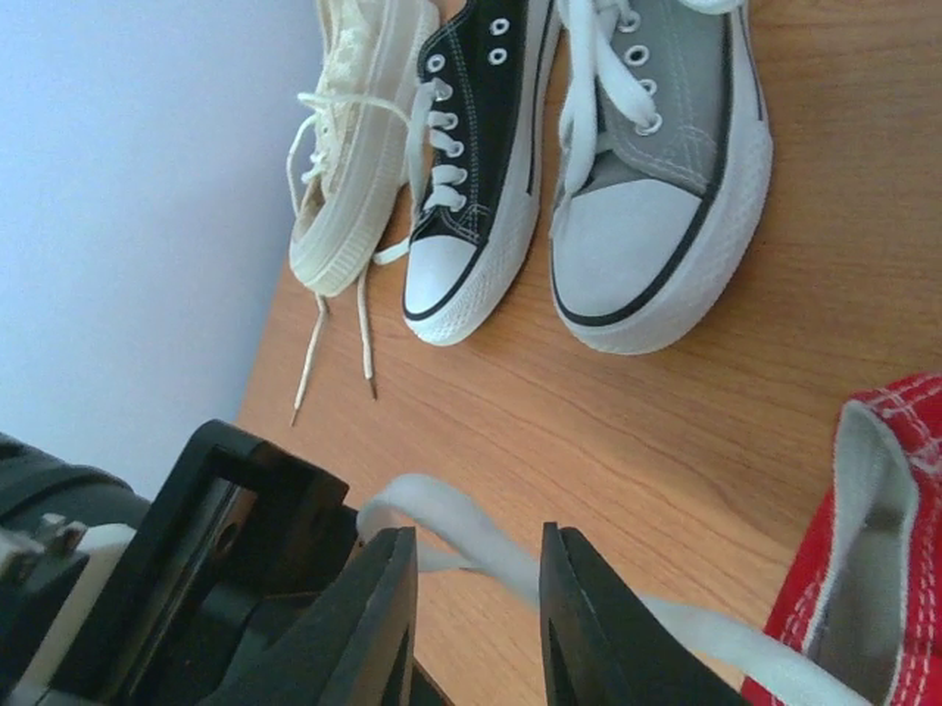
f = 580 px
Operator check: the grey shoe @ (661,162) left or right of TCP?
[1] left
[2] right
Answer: [2] right
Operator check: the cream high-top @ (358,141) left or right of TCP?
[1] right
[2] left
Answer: [2] left
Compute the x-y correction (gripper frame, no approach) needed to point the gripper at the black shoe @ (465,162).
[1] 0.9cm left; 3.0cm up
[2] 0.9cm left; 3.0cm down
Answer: [1] 0.9cm left; 3.0cm up
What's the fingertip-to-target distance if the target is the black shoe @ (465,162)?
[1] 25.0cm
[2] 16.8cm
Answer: [1] 25.0cm
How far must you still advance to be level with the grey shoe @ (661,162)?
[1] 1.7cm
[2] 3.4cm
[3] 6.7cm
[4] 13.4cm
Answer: [4] 13.4cm
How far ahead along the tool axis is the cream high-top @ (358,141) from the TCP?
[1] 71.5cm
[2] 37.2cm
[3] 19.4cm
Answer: [2] 37.2cm
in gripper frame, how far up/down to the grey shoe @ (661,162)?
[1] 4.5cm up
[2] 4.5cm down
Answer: [1] 4.5cm up
